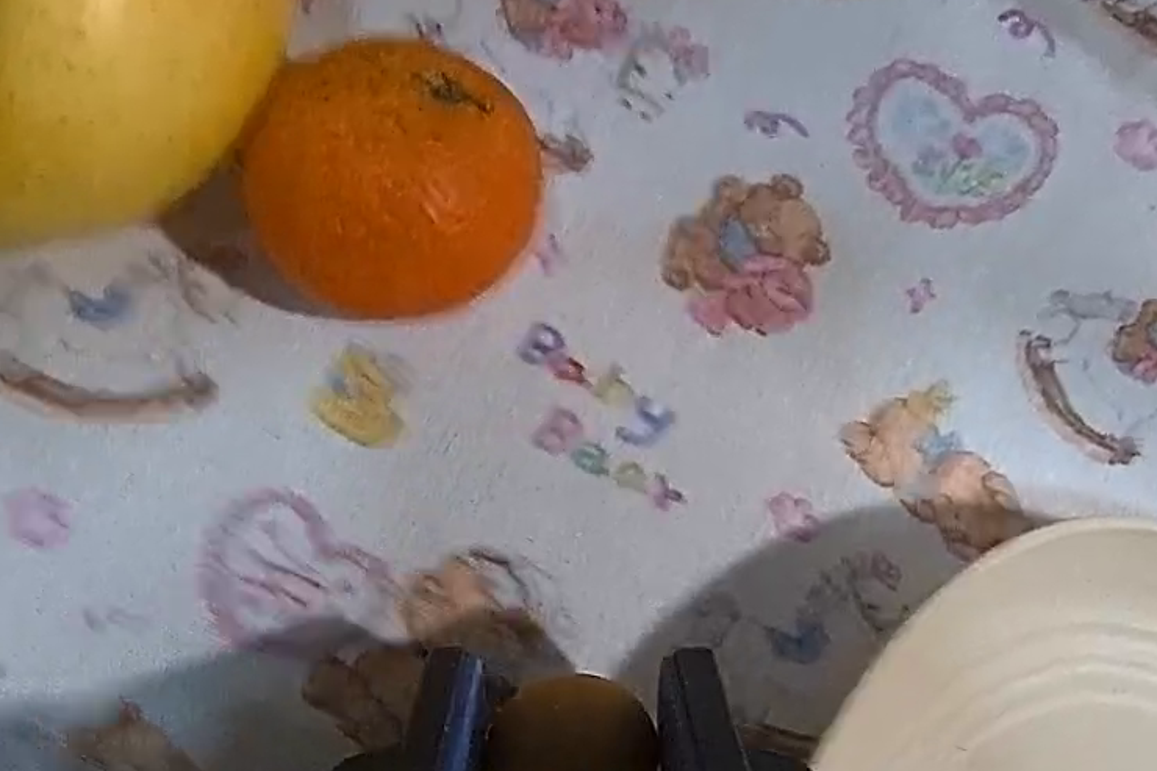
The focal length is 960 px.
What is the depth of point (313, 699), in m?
0.13
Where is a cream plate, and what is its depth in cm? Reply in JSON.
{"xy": [1042, 738], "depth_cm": 14.8}
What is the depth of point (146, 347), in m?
0.15
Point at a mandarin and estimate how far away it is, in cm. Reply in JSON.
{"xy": [391, 166], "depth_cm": 13.8}
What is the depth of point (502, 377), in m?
0.17
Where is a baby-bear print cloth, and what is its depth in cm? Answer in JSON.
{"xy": [1042, 103], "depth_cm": 14.0}
